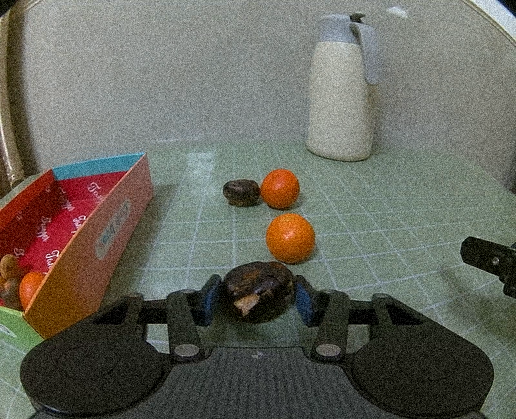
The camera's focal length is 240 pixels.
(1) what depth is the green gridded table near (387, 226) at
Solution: 9.0 inches
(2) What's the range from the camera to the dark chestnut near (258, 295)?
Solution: 4.8 inches
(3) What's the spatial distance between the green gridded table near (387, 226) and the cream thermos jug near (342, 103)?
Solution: 8.5 inches
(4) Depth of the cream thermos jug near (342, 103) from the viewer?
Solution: 13.0 inches
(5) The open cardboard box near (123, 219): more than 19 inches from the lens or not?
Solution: Nope
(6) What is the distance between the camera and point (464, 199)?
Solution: 11.1 inches
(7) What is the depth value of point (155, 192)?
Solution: 11.6 inches
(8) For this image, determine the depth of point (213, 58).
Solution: 15.3 inches
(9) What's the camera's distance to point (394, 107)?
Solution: 17.6 inches
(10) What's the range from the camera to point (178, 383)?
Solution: 1.8 inches
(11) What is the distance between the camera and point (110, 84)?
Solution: 15.4 inches
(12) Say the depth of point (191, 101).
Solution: 17.1 inches
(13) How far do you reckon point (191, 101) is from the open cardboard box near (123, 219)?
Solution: 13.4 inches
